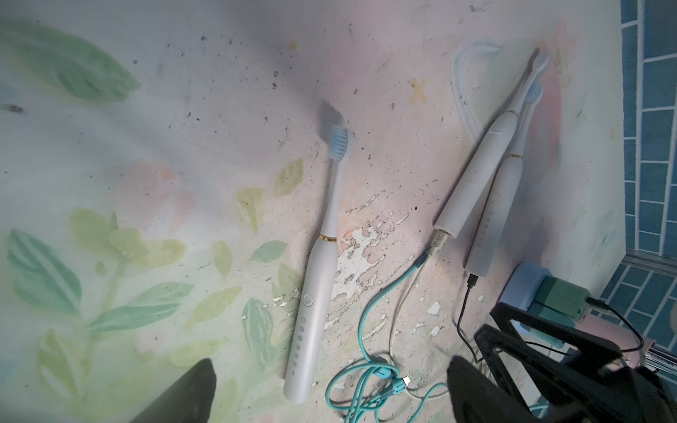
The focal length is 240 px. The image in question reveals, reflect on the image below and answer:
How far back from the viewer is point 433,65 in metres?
0.205

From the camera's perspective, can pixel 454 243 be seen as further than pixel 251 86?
Yes

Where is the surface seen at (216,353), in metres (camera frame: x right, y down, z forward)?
(-0.087, 0.090, 0.181)

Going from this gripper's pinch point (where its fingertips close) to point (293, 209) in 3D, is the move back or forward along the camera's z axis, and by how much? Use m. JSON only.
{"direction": "forward", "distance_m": 0.084}

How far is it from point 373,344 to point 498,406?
0.209m

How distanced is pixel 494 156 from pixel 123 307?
13.01 inches

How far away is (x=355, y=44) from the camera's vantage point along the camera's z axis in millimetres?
170

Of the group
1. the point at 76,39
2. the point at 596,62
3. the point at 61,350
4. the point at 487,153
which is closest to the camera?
the point at 76,39

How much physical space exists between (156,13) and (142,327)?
169 mm

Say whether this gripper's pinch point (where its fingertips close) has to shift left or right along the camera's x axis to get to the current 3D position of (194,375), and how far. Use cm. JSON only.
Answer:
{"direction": "left", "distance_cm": 4.7}

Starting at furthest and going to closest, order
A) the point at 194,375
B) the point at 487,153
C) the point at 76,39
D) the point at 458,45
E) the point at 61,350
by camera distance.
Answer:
the point at 487,153
the point at 458,45
the point at 61,350
the point at 76,39
the point at 194,375

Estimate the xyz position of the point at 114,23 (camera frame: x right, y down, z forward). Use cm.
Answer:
(-10.5, -9.3, 11.5)

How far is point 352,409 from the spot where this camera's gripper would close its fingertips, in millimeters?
225

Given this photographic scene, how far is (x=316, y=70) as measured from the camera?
162 mm

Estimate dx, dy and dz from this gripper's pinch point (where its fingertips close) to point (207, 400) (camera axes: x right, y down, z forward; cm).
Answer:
(-4.6, 0.9, -0.8)

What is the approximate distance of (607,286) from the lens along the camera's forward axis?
65.2 centimetres

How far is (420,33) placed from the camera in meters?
0.191

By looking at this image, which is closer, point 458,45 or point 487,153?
point 458,45

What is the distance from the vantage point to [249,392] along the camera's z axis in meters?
0.203

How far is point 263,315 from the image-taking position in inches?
7.50

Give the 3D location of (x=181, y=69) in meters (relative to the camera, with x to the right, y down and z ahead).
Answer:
(-0.082, -0.081, 0.131)

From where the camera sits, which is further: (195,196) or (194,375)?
(195,196)

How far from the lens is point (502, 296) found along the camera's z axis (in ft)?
1.203

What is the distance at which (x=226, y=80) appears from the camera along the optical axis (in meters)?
0.141

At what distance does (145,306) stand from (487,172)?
311mm

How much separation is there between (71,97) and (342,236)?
177 millimetres

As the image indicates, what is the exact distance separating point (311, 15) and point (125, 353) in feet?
0.775
